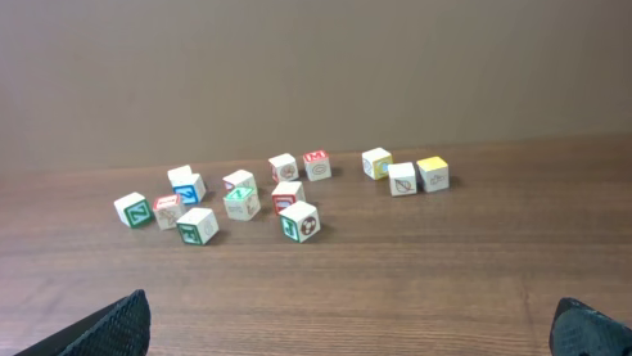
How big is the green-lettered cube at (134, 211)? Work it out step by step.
True size: about 4.3 cm
Opposite edges: (126, 195), (141, 225)
Size in pixels = sqrt((141 - 126)^2 + (225 - 195)^2) = 34 px
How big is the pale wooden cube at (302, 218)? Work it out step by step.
True size: about 4.4 cm
Opposite edges: (284, 232), (316, 209)
Size in pixels = sqrt((316 - 284)^2 + (232 - 209)^2) = 39 px
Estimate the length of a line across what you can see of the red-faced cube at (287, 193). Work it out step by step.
True size: about 3.9 cm
Opposite edges: (272, 201), (302, 186)
Size in pixels = sqrt((302 - 272)^2 + (201 - 186)^2) = 34 px
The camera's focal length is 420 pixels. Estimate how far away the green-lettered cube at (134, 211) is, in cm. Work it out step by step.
Distance = focal length * true size / size in pixels = 420 * 4.3 / 34 = 53.1 cm
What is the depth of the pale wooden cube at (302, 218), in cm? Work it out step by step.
Distance = focal length * true size / size in pixels = 420 * 4.4 / 39 = 47.4 cm
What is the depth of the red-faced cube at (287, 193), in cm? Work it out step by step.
Distance = focal length * true size / size in pixels = 420 * 3.9 / 34 = 48.2 cm
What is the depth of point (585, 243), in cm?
38.5
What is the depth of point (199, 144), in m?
0.682
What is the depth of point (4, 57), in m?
0.652
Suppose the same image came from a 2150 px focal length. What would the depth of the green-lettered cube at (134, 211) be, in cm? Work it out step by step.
Distance = focal length * true size / size in pixels = 2150 * 4.3 / 34 = 271.9 cm
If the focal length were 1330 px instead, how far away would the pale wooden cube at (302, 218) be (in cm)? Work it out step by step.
Distance = focal length * true size / size in pixels = 1330 * 4.4 / 39 = 150.1 cm
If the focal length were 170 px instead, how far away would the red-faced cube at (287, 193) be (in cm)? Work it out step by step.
Distance = focal length * true size / size in pixels = 170 * 3.9 / 34 = 19.5 cm
